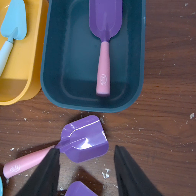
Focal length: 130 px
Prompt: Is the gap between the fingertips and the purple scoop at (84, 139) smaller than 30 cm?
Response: yes

